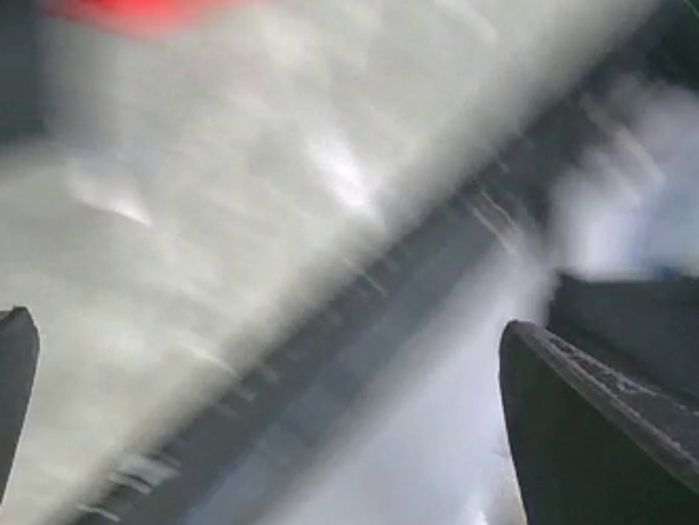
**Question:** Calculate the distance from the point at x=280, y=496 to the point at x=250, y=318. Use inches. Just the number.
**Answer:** 5.9

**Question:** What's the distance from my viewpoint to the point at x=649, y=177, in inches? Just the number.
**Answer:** 27.2

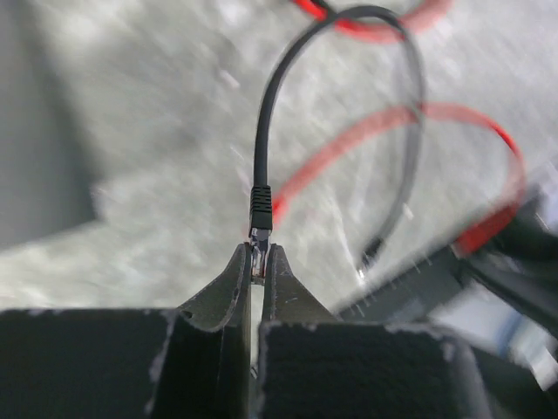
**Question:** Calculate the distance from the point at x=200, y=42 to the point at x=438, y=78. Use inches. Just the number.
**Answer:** 9.2

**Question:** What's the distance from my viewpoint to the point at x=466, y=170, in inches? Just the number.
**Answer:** 15.9

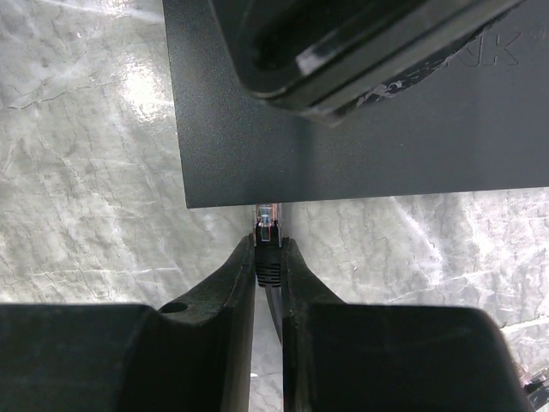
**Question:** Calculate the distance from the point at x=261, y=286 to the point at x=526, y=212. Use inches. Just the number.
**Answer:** 5.1

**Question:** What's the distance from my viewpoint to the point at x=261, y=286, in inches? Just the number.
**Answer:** 5.9

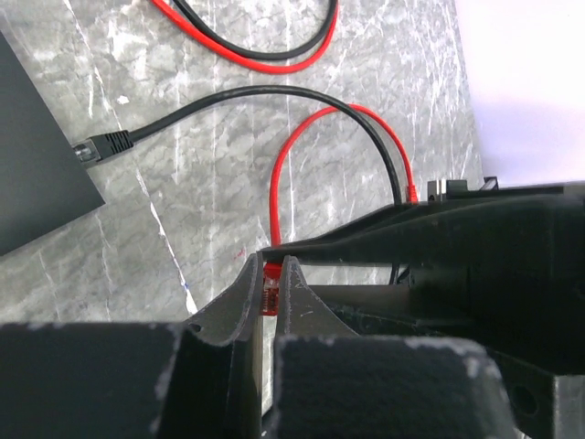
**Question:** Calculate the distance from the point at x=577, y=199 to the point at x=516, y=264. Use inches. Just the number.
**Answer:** 0.9

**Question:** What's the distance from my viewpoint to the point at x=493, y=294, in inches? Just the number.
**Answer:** 4.4

